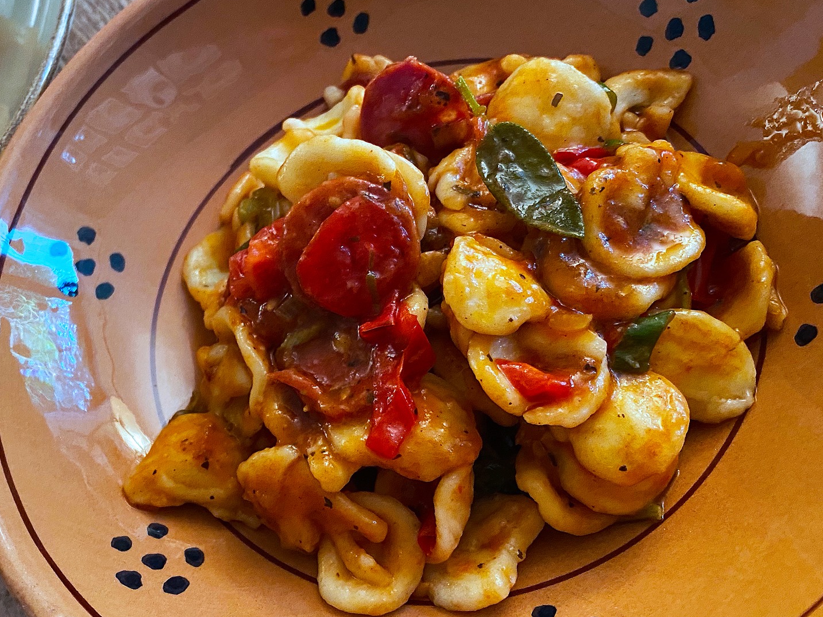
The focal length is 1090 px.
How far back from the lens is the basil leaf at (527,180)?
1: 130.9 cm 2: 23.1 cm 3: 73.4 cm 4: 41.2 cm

2

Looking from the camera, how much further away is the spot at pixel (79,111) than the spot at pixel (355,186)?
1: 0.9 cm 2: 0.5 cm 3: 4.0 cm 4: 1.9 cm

3

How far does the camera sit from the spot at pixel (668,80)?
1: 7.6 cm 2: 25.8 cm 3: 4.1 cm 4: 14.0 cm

2

